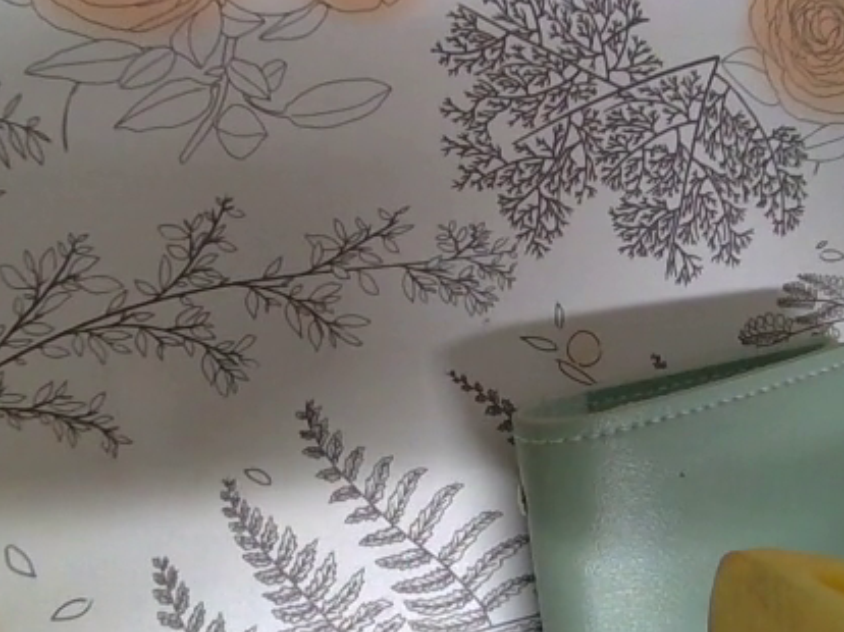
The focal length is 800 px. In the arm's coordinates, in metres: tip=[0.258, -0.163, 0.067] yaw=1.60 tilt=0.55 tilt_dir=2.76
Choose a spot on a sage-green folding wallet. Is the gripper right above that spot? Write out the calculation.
Sage-green folding wallet: at (653, 478)
Where the gripper would land: (307, 492)
Offset right in the image ≈ 0.057 m
Offset up in the image ≈ 0.003 m
Image right, in the arm's axes = (cos(yaw), sin(yaw)) = (cos(1.60), sin(1.60)) = (-0.029, 1.000)
Image up, in the arm's axes = (-sin(yaw), cos(yaw)) = (-1.000, -0.029)
Move = offset right × image right + offset up × image up = 0.057 × (-0.029, 1.000) + 0.003 × (-1.000, -0.029) = (-0.005, 0.057) m
Target = tip + move = (0.258, -0.163) + (-0.005, 0.057) = (0.253, -0.106) m
Length of the move = √((-0.005)² + 0.057²) = 0.057 m
Lined up (within 0.02 m)? 0.057 ≥ 0.02, so no
